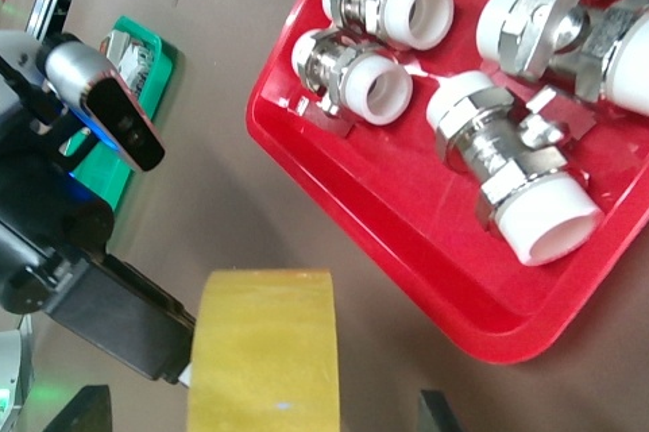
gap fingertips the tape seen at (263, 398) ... 0.4 cm
